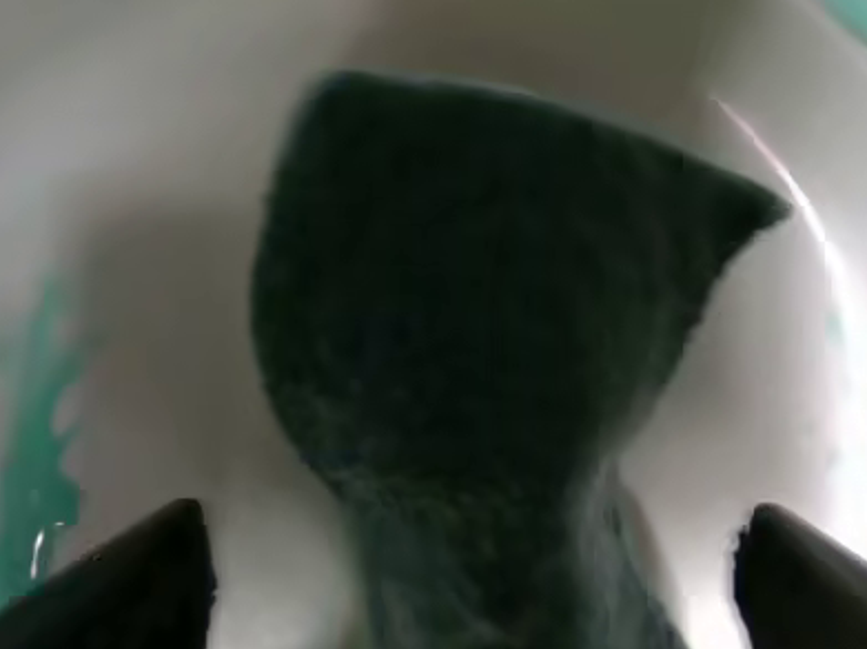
What is the lateral distance, with direction, from the gripper tips to the sponged plate at pixel [23, 140]? I need it in cm.
=> 5.4 centimetres left.
Where do I need to move, side to side and up and down, to be pointing at the dark green sponge at pixel [442, 364]? I need it in cm.
=> 0.3 centimetres left; 2.6 centimetres up.
If the hand keeps moving straight where it points, how far until the fingertips are level with the sponged plate at pixel [23, 140]? I need it in cm.
=> 1.5 centimetres.
So how far away from us is the dark green sponge at pixel [442, 364] in this picture? I need it in cm.
=> 8.6 centimetres.
